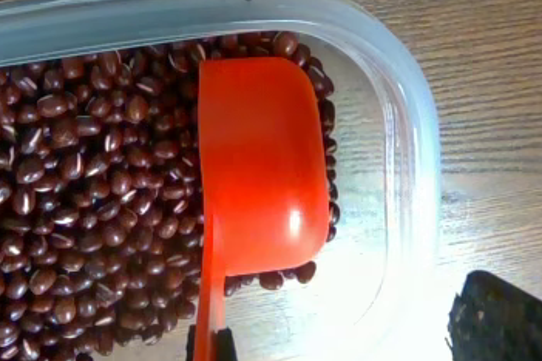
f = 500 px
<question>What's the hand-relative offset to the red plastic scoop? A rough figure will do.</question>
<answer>Right 0.01 m; up 0.01 m; forward 0.04 m</answer>
